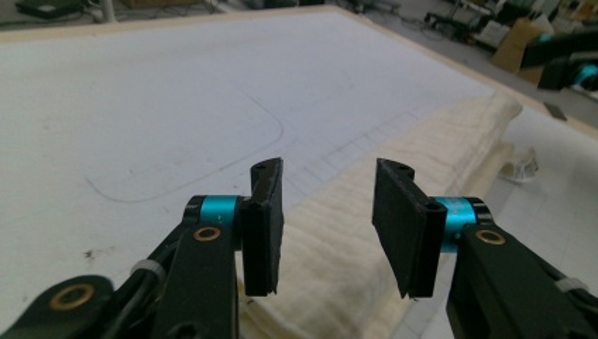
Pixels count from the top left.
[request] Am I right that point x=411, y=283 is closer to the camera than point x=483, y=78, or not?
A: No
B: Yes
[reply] B
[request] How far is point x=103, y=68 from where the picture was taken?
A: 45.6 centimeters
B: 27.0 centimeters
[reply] B
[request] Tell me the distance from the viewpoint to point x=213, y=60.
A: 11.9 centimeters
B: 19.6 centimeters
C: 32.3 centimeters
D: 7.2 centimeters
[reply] C
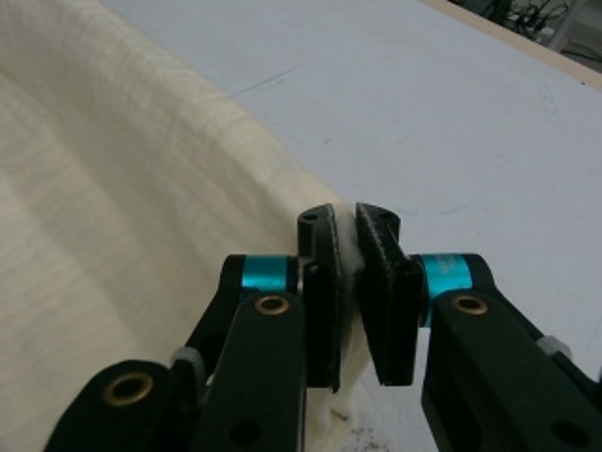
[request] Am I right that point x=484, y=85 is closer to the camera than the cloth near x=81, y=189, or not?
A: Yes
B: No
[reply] B
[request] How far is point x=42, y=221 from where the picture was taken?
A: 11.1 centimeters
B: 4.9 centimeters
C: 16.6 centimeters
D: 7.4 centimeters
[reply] C
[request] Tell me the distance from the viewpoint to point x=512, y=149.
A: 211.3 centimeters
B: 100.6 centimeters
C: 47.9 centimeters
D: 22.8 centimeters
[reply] D
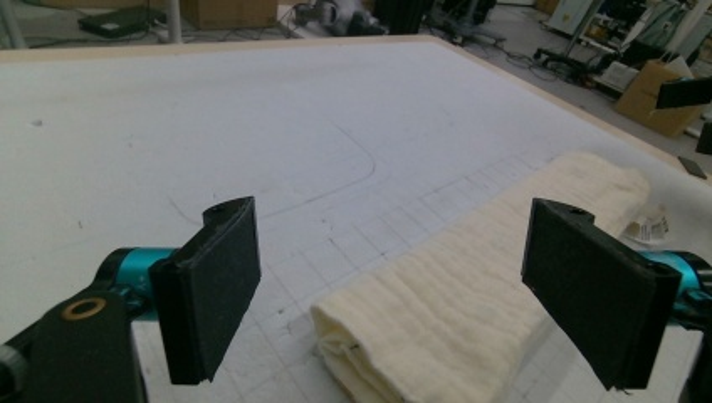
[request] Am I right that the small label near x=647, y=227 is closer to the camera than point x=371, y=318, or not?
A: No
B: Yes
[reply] A
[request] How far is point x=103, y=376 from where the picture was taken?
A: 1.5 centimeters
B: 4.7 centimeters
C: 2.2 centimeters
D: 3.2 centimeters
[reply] B
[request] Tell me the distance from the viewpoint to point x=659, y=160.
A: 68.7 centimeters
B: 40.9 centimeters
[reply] B
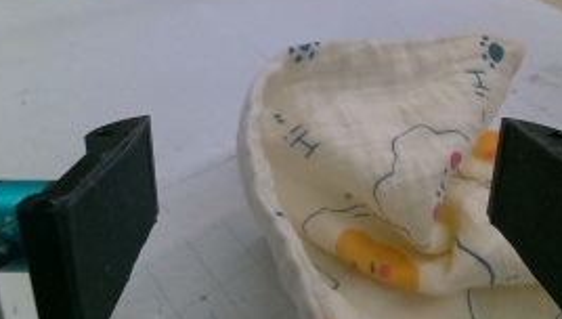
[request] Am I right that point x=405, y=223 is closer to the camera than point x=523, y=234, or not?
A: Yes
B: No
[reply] B
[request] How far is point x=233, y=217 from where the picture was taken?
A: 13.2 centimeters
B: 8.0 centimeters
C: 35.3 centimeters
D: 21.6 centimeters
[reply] D
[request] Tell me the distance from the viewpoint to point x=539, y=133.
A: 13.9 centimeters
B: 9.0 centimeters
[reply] B
